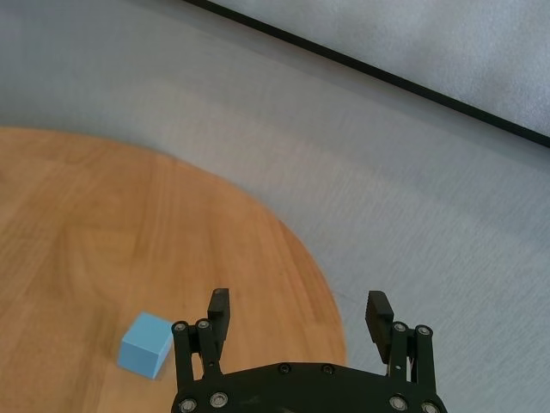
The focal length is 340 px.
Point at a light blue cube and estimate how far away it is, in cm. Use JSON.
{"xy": [145, 345], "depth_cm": 24.2}
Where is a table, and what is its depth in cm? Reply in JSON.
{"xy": [111, 224], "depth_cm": 38.9}
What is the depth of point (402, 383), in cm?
10.6
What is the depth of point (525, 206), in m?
0.47
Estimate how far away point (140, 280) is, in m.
0.33
